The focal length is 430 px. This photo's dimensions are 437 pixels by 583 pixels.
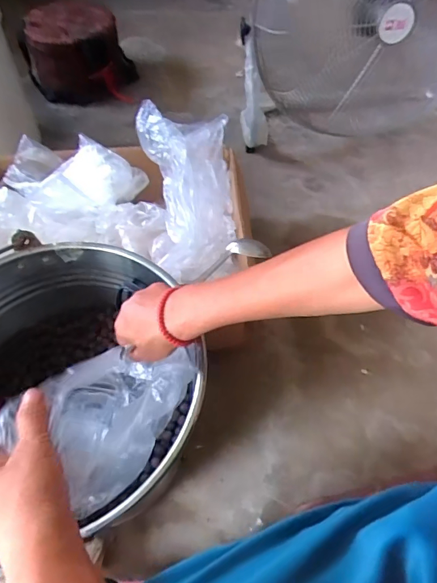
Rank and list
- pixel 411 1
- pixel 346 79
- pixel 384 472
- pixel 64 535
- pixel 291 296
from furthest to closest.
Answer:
pixel 346 79, pixel 411 1, pixel 384 472, pixel 291 296, pixel 64 535

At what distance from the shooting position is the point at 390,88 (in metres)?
1.200

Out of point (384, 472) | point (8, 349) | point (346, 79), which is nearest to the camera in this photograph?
point (8, 349)

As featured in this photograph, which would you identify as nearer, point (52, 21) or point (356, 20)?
point (356, 20)

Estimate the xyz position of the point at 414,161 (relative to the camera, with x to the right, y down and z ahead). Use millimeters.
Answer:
(508, -338, 1099)

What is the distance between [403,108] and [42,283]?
45.82 inches

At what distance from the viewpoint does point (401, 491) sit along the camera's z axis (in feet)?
0.999

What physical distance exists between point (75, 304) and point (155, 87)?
971mm

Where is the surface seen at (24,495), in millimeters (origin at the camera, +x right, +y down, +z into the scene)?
(-116, 122, 263)

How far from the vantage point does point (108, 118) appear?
1.282 metres

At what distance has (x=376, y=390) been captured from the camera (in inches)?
29.51

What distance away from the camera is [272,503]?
2.141 ft

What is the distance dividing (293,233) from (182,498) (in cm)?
60.0

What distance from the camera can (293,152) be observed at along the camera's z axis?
3.730 ft

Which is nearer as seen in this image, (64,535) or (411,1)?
(64,535)

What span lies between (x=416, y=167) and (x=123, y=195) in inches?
30.36

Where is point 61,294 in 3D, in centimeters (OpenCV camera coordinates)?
(-23.0, 0.4, 63.7)

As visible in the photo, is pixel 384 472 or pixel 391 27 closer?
pixel 384 472

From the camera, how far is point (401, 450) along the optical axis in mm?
691

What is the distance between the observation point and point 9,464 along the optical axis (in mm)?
281

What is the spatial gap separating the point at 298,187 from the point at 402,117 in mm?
471

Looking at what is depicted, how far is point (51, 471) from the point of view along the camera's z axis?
281mm

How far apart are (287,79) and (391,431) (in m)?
1.029
